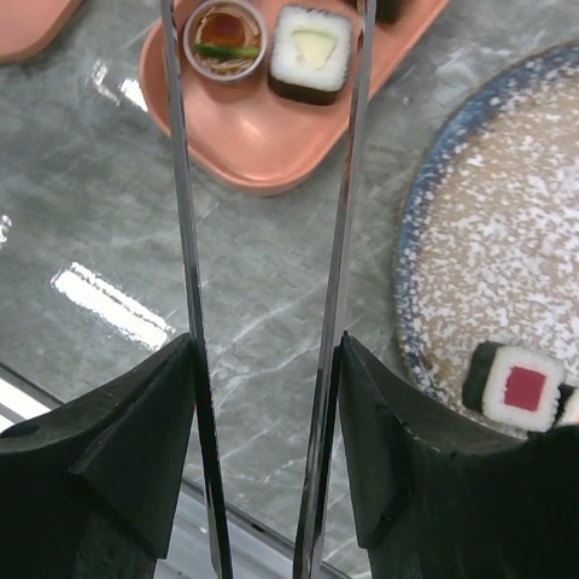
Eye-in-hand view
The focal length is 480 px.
Q: Could you estimate how far the plate seen at (262, 141) is from the camera? A rough figure will do. Reply in plain English.
A: It's about 27 centimeters away.
